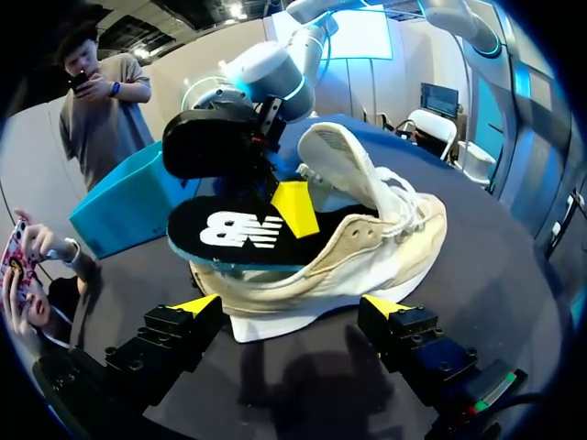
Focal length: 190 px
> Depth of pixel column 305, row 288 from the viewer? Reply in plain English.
Pixel column 305, row 288 is at a depth of 0.125 m.
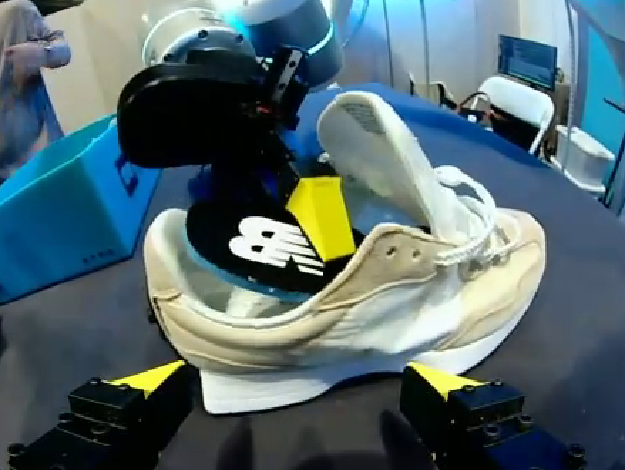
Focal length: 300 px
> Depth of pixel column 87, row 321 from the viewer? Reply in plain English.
Pixel column 87, row 321 is at a depth of 0.241 m.
